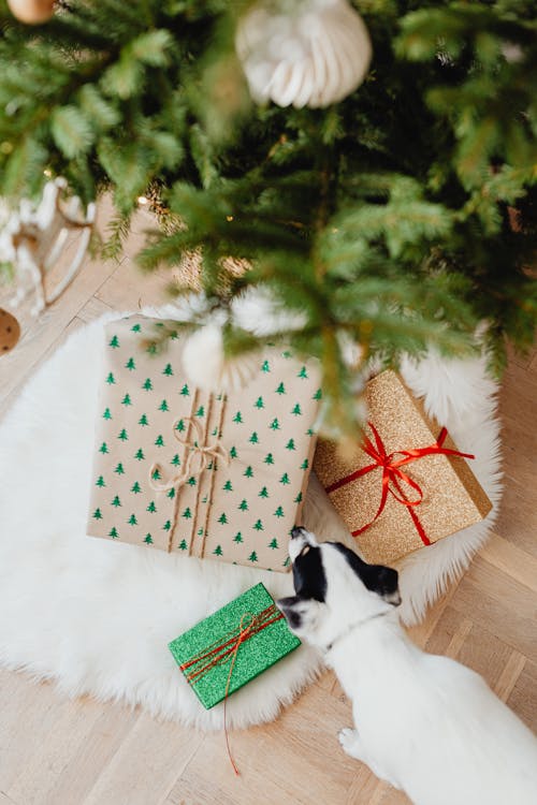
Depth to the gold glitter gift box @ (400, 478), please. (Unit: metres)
About 1.34 m

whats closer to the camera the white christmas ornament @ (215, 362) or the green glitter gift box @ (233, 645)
The white christmas ornament

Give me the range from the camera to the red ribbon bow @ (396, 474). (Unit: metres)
About 1.34 m

